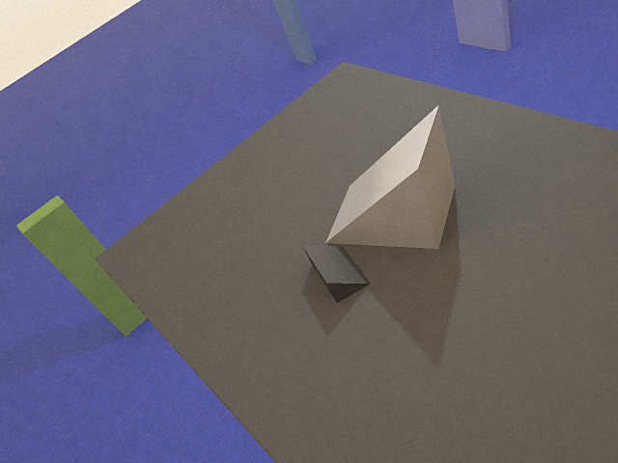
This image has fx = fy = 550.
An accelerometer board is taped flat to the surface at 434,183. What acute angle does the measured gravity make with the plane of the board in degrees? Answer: 0
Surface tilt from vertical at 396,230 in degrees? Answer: 0
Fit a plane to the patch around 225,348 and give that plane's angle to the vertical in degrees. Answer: 90
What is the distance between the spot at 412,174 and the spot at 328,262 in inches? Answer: 6
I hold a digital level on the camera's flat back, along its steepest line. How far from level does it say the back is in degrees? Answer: 48
